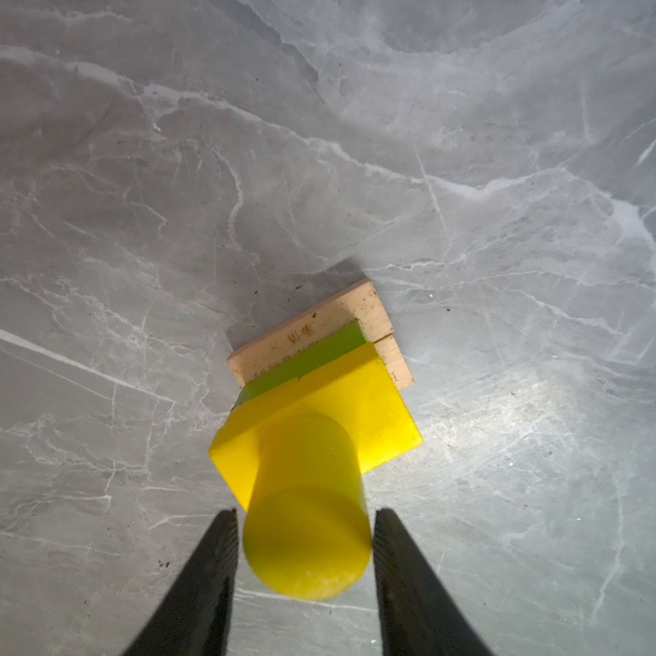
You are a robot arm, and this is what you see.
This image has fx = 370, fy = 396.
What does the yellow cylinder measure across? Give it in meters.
Probably around 0.027 meters.
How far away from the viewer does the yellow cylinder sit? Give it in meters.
Depth: 0.082 meters.
